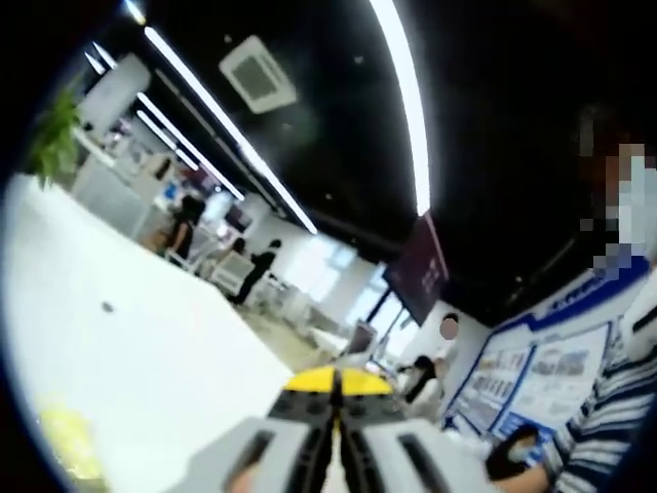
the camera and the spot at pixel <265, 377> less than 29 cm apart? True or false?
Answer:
False.
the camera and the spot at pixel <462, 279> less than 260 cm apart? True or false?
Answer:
False.
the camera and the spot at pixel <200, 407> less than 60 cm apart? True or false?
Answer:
True.
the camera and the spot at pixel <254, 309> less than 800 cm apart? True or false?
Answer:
True.
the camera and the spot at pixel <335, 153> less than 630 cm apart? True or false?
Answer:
True.
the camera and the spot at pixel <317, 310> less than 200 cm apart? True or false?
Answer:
False.
